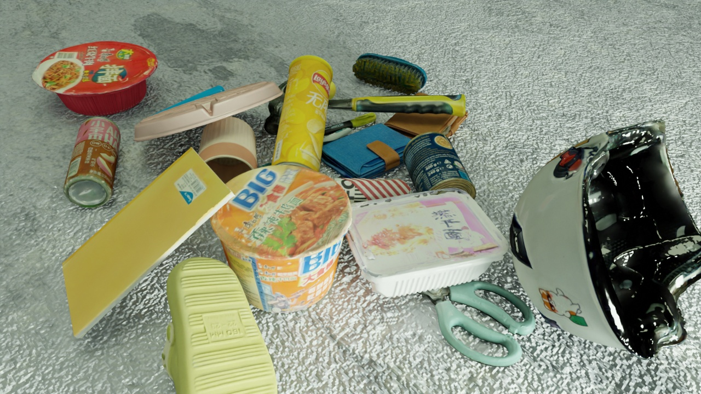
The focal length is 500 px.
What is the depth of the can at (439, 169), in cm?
71.0
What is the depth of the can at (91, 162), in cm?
70.5
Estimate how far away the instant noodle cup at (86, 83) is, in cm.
86.4
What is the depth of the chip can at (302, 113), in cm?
74.8
